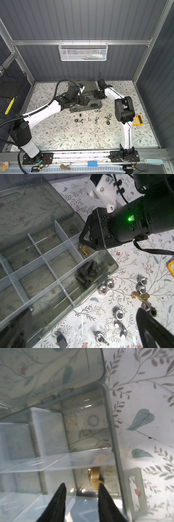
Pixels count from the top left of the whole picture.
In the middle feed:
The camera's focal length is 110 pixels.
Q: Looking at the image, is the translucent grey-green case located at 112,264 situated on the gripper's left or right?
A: right
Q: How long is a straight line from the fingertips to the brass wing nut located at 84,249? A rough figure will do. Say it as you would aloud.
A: two hundred twenty-seven millimetres
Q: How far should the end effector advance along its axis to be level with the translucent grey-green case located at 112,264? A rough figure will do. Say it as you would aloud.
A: one hundred ninety-two millimetres
